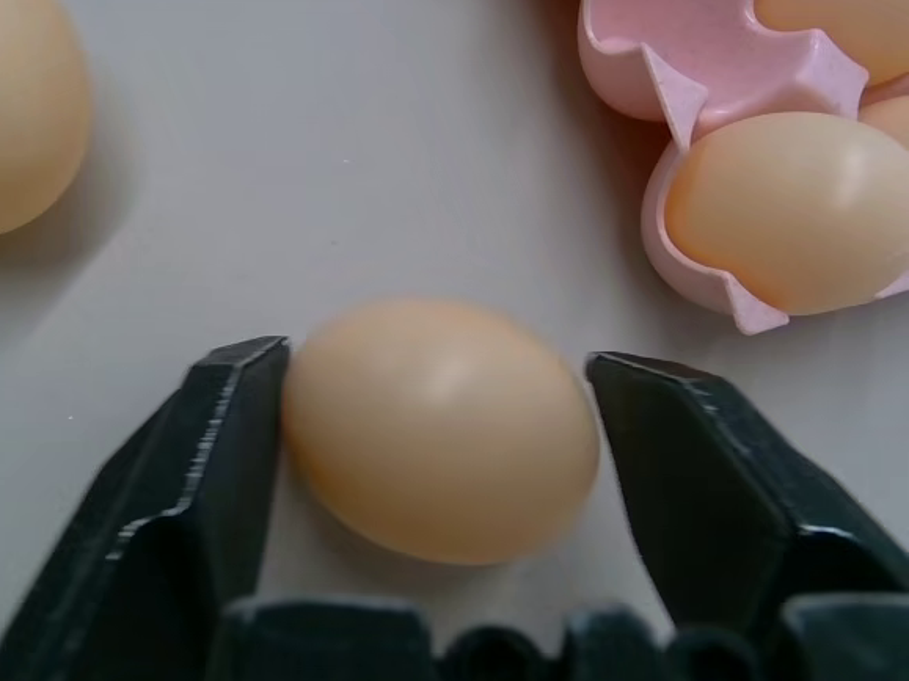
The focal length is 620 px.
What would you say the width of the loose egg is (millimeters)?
approx. 46 mm

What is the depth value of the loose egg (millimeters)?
approx. 78 mm

